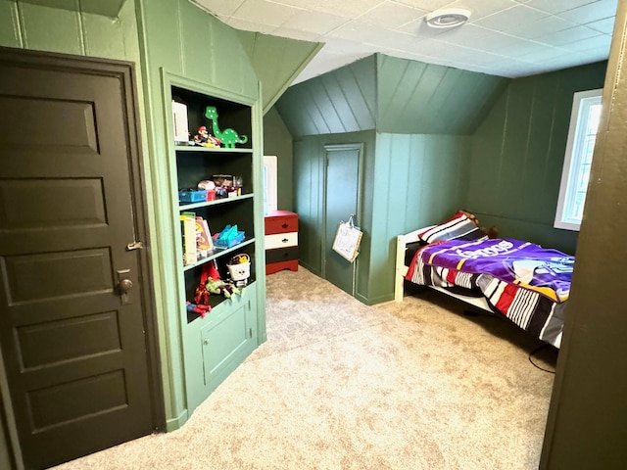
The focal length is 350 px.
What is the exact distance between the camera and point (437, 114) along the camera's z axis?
3.22 m

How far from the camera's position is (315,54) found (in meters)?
2.36

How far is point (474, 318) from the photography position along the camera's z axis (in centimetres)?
308

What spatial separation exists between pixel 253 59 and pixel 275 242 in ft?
7.34

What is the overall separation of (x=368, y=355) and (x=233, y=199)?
1440 millimetres

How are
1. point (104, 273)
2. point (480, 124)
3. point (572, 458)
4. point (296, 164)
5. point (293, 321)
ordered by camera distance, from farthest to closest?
point (296, 164), point (480, 124), point (293, 321), point (104, 273), point (572, 458)

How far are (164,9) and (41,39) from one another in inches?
20.0

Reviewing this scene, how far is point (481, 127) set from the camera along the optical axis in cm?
363

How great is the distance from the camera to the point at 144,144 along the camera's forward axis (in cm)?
155

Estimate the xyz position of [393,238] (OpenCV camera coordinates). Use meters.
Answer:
(0.77, 0.03, 3.39)

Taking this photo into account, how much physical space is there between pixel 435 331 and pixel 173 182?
2.27 meters

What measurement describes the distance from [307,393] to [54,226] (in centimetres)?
158

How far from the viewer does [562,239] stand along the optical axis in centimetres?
312

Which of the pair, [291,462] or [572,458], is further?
[291,462]

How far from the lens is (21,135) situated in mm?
1352

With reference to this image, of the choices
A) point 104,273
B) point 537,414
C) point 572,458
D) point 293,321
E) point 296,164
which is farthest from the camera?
point 296,164

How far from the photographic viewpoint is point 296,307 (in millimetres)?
3270

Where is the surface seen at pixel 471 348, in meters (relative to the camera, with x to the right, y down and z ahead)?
(1.17, 0.84, 2.61)

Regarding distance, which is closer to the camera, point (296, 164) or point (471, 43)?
point (471, 43)

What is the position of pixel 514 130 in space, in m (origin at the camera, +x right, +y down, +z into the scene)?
(1.93, -1.00, 3.37)

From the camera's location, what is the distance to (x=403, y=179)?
10.9 feet

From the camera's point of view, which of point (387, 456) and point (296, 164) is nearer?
point (387, 456)

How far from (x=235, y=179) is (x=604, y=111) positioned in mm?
1952
